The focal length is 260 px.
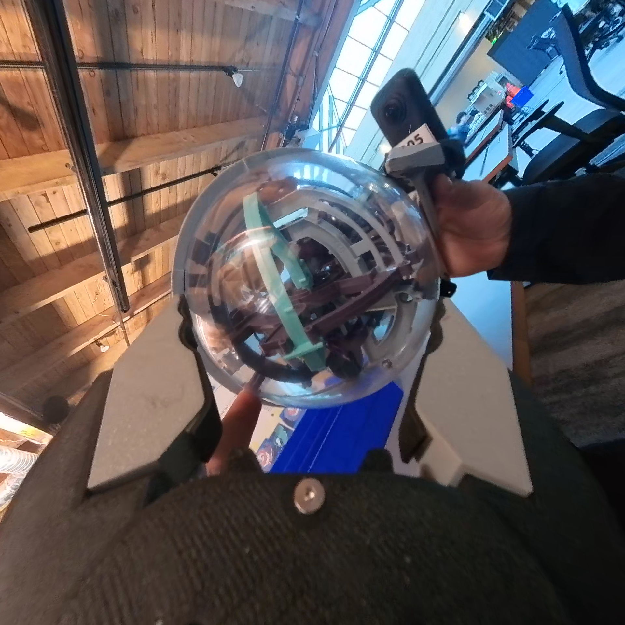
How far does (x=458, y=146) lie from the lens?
18.6 cm

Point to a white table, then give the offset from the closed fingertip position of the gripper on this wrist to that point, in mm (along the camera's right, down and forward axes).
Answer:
[484,314], offset (308, 19, 318)

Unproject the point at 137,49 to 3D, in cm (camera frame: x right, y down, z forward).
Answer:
(-143.1, -215.4, 214.8)

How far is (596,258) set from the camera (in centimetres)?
22.8

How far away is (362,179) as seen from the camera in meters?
0.13

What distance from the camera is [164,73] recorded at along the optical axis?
243.5 centimetres

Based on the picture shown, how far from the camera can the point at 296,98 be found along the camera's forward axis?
3953mm

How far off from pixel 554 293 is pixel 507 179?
703 millimetres

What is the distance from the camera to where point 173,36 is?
7.528 ft

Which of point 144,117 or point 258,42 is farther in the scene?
point 258,42

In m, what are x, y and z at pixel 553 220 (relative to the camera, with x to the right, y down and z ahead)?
(0.207, -0.079, 0.225)

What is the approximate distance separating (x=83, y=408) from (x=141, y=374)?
0.049 ft

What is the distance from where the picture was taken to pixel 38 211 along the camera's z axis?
2.36m

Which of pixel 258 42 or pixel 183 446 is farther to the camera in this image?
pixel 258 42

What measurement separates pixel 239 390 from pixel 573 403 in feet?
4.54

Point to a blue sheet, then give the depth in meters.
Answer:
(338,433), 0.415 meters

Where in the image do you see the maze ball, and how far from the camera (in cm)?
(304, 277), 11.7 cm

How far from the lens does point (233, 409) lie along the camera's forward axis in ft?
0.45

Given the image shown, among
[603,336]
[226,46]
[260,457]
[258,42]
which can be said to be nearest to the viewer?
[260,457]

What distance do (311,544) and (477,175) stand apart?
2.12m
